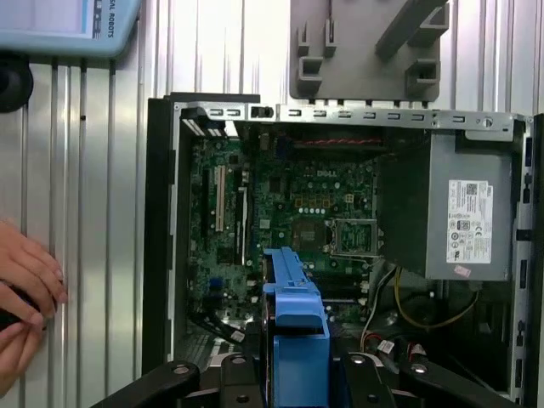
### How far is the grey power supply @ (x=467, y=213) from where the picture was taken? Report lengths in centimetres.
About 31.5 cm

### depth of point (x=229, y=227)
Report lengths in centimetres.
About 45.1 cm

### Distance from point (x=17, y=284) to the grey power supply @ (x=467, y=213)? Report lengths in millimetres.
About 526 mm

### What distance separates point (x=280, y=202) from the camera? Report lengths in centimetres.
About 45.4 cm

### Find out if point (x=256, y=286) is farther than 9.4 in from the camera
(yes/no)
Yes

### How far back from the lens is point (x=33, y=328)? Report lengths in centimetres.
About 44.1 cm

